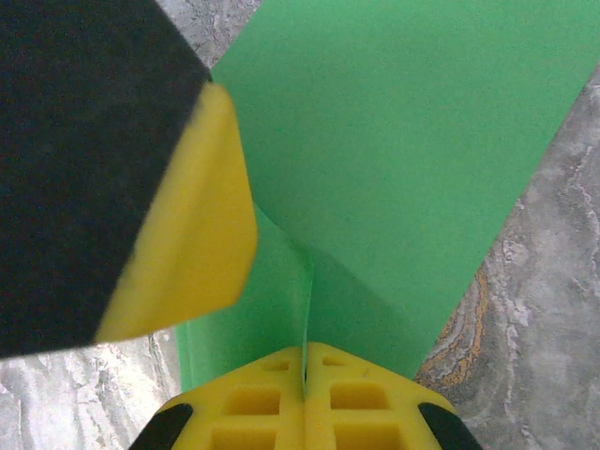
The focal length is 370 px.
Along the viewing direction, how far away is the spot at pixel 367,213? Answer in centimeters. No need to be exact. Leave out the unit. 10
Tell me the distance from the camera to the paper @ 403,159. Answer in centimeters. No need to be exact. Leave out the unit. 10
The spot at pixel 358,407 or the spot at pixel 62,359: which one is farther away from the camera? spot at pixel 62,359
